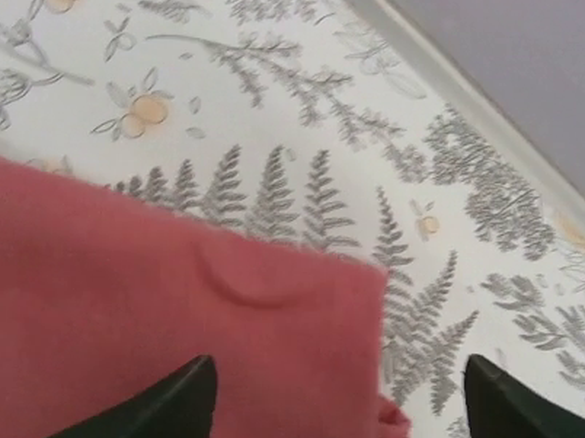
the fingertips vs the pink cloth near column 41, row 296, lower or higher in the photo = lower
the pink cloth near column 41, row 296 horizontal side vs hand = left
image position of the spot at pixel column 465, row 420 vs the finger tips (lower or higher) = lower
